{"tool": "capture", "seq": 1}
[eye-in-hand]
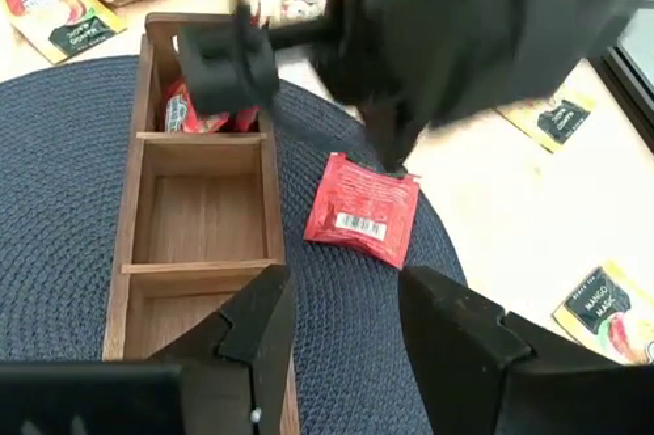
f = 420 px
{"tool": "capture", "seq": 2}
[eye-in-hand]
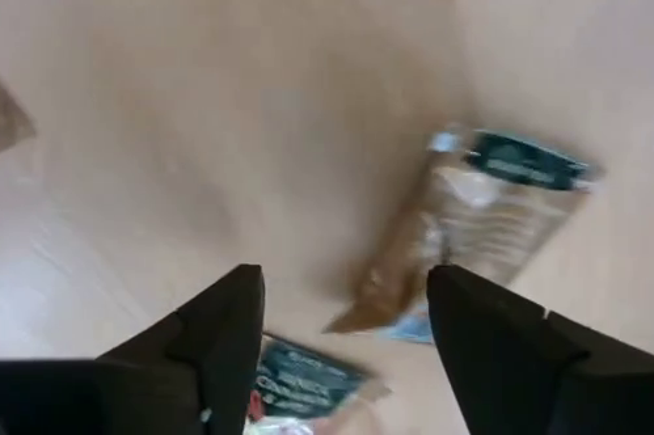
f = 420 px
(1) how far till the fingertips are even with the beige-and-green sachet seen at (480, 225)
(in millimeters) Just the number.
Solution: 19
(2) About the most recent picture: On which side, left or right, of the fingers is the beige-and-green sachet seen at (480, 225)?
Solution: right
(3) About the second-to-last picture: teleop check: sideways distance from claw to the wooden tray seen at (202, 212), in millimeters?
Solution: left: 71
